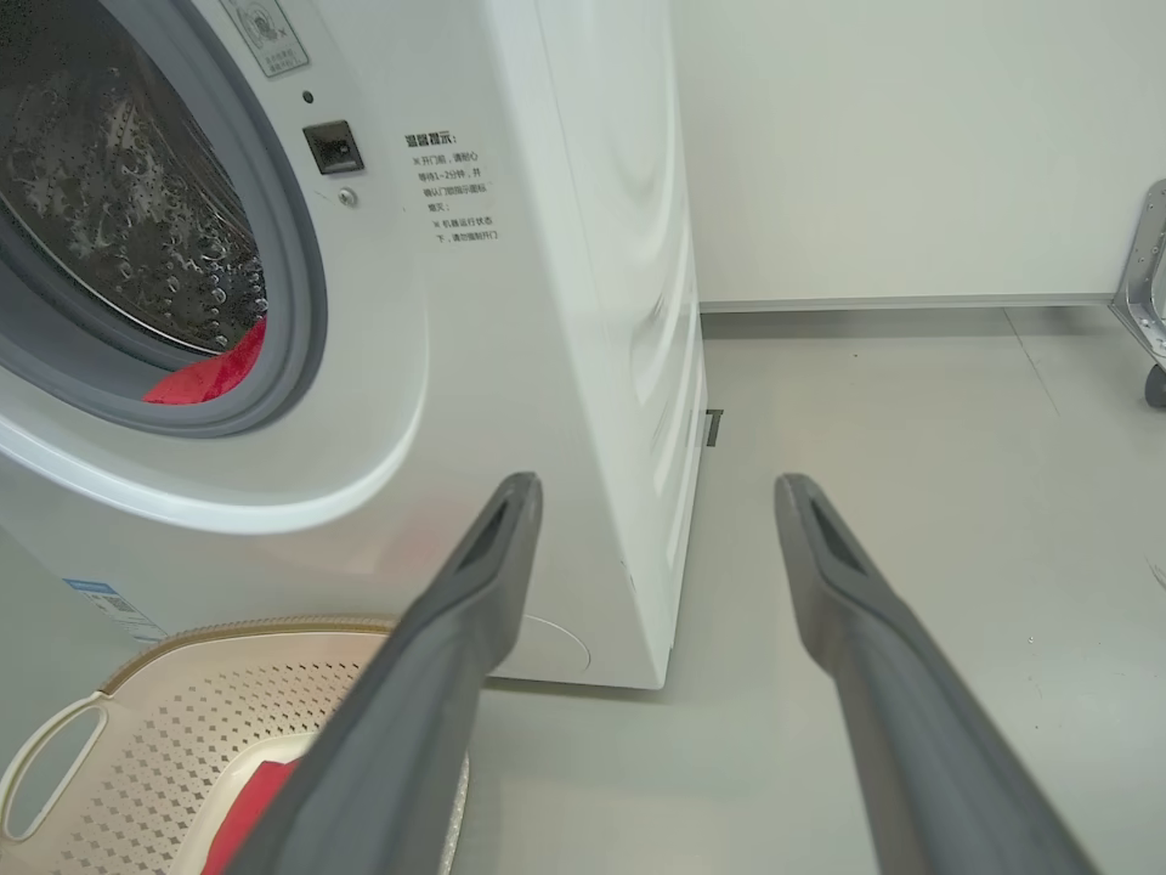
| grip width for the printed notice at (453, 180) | 3 cm |
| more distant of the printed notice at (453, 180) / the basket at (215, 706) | the basket |
